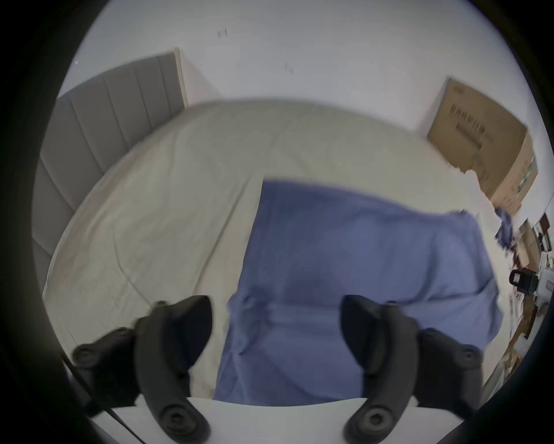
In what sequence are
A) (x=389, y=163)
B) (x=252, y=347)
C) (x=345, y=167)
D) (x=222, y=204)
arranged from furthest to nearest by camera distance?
(x=389, y=163) → (x=345, y=167) → (x=222, y=204) → (x=252, y=347)

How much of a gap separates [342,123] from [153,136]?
0.716 metres

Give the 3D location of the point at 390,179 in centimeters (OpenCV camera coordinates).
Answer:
(26.2, -9.9, 31.3)

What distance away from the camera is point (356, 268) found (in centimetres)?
19.4

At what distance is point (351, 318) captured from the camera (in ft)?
0.270

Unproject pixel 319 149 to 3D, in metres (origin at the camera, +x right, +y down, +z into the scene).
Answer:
(0.101, -0.176, 0.359)

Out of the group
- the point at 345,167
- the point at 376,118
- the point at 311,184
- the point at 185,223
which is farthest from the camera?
the point at 376,118

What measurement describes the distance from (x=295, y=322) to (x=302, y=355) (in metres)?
0.039

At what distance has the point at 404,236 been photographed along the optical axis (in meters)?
0.223

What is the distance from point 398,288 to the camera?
0.572ft

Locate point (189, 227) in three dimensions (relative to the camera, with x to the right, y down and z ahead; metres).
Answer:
(-0.130, 0.007, 0.219)

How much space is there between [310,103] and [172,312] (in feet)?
2.945

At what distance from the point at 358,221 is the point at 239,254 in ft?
0.597

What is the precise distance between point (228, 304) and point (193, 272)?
6.0 cm

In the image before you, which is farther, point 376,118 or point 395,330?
point 376,118

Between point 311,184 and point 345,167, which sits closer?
point 311,184

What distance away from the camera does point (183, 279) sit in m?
0.175

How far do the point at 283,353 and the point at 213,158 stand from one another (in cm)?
36.4

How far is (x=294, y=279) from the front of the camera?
7.28 inches

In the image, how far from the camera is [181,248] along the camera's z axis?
0.199 m

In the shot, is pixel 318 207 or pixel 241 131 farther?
pixel 241 131

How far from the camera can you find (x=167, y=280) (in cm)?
17.1

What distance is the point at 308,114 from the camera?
531mm
